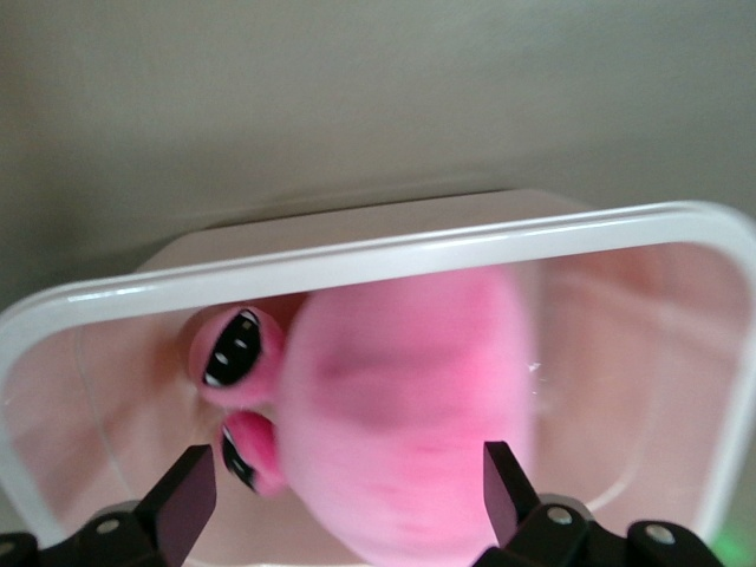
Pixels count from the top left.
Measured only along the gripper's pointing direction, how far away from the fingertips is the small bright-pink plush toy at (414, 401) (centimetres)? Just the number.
3.7
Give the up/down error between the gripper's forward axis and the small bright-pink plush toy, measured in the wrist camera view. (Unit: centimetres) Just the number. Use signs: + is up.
0.5
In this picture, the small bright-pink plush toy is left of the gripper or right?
right
